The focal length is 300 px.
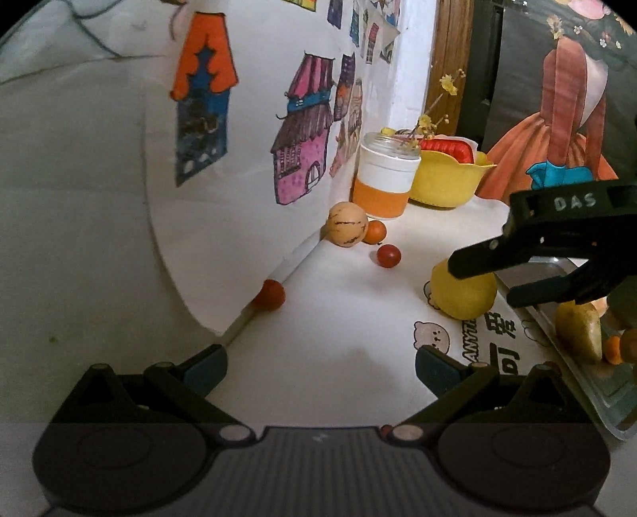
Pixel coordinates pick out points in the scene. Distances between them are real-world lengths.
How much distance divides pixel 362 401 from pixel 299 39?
9.20 inches

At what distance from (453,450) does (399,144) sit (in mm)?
395

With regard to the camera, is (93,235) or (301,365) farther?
(301,365)

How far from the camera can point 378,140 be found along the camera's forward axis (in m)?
0.363

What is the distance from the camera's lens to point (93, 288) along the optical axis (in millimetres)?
89

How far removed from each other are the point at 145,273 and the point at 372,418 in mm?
150

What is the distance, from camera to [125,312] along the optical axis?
4.22 inches

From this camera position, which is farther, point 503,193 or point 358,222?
point 503,193

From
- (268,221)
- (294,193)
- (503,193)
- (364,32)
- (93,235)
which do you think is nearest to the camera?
(93,235)

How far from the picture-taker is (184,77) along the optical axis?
0.092 metres

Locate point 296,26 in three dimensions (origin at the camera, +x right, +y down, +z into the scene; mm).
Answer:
(-15, -152, 130)

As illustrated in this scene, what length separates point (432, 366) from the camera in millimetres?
117

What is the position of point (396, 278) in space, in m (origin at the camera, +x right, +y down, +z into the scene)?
(0.076, 0.002, 0.292)

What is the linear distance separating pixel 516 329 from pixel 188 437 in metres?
0.294

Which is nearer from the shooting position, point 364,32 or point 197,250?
point 197,250

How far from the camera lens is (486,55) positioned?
0.543 meters

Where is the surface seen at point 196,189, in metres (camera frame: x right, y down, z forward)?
(-0.060, -0.042, 0.128)

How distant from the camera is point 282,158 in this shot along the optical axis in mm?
187

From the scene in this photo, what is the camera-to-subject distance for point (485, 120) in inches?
25.77

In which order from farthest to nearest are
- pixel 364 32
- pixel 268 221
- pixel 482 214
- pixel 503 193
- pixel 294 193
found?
1. pixel 503 193
2. pixel 482 214
3. pixel 364 32
4. pixel 294 193
5. pixel 268 221

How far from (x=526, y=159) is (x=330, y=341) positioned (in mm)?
848

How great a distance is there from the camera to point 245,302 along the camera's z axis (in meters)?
0.166
